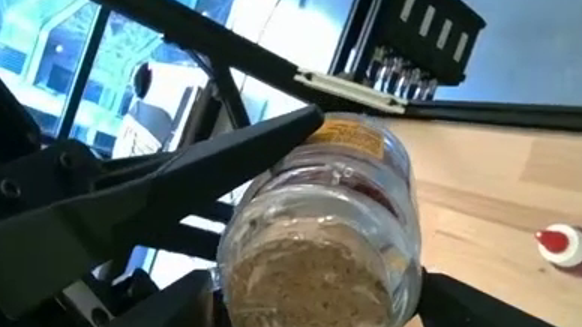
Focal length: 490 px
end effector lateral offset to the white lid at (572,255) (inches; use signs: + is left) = -8
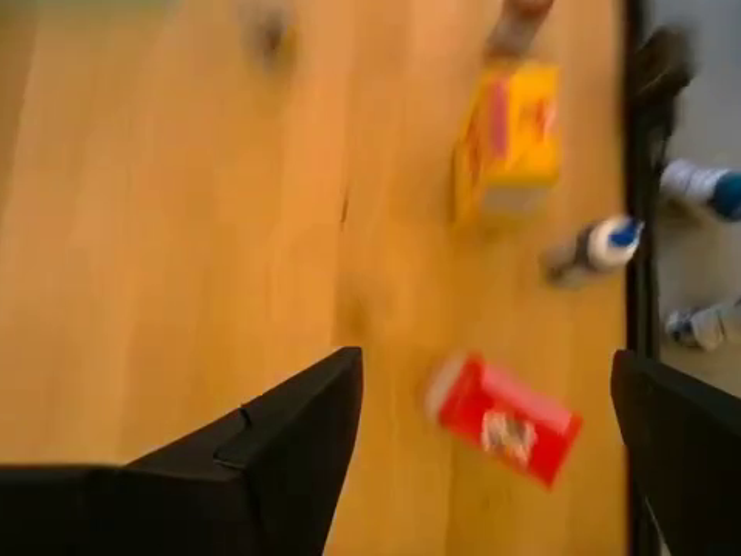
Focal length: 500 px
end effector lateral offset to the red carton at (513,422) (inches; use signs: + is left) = -1
